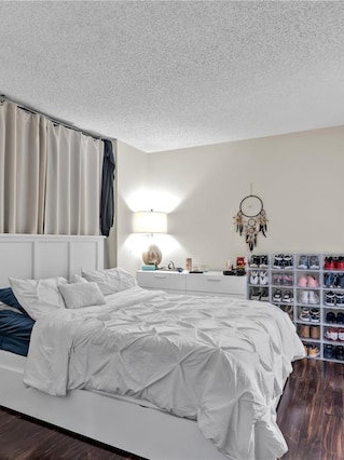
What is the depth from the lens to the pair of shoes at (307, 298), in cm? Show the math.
Opposite edges: (298, 297), (319, 297)
Actual size across the line of sight ≈ 25.0 cm
Size in the image = 319 − 298 = 21 px
Focal length ≈ 340 px
Distance from the camera = focal length × actual size ÷ size in the image = 340 × 25.0 ÷ 21 = 404.8 cm
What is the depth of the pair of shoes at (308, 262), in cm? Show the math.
Opposite edges: (298, 262), (320, 262)
Actual size across the line of sight ≈ 25.9 cm
Size in the image = 320 − 298 = 22 px
Distance from the camera = focal length × actual size ÷ size in the image = 340 × 25.9 ÷ 22 = 400.3 cm
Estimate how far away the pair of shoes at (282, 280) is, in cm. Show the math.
Opposite edges: (272, 279), (293, 280)
Actual size across the line of sight ≈ 26.2 cm
Size in the image = √((293 − 272)² + (280 − 279)²) = 21 px
Distance from the camera = focal length × actual size ÷ size in the image = 340 × 26.2 ÷ 21 = 424.2 cm
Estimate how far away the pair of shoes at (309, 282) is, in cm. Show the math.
Opposite edges: (297, 281), (318, 281)
Actual size across the line of sight ≈ 24.2 cm
Size in the image = 318 − 297 = 21 px
Distance from the camera = focal length × actual size ÷ size in the image = 340 × 24.2 ÷ 21 = 391.8 cm
